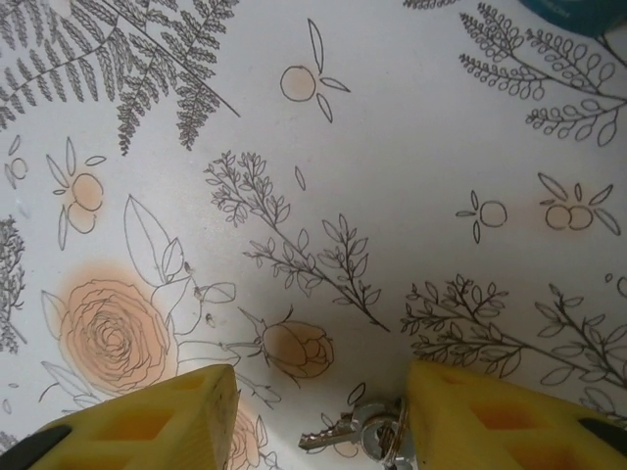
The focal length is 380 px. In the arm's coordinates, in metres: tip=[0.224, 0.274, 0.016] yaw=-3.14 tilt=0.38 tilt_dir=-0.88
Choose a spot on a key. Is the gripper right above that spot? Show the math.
Key: at (333, 433)
Spot straight below the gripper: (325, 370)
Error right in the image ≈ 0.002 m
Error up in the image ≈ -0.019 m
Image right, in the arm's axes = (cos(yaw), sin(yaw)) = (cos(-3.14), sin(-3.14)) = (-1.000, -0.002)
Image up, in the arm's axes = (-sin(yaw), cos(yaw)) = (0.002, -1.000)
Move = error right * image right + error up * image up = 0.002 * (-1.000, -0.002) + (-0.019) * (0.002, -1.000) = (-0.002, 0.019) m
Goal = tip + move = (0.224, 0.274) + (-0.002, 0.019) = (0.222, 0.293) m
Distance to move = sqrt((-0.002)^2 + 0.019^2) = 0.019 m
Lined up (within 0.02 m)? 0.019 < 0.02, so yes
